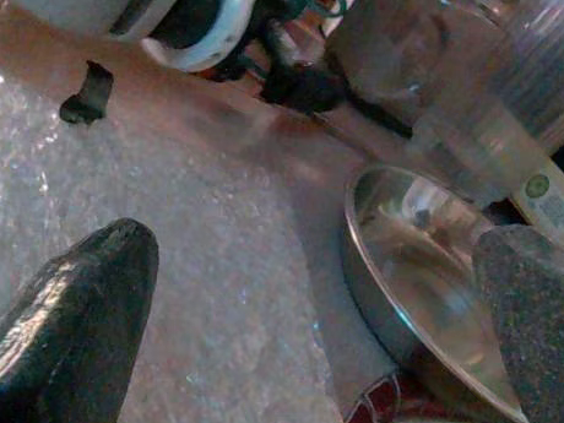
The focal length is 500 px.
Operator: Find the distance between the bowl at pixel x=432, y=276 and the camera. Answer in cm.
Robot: About 27.9 cm.
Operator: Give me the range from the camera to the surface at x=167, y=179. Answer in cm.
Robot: About 19.7 cm.
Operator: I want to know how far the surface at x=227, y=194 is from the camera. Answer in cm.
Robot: About 21.1 cm.
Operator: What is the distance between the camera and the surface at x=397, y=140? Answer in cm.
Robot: About 42.2 cm.
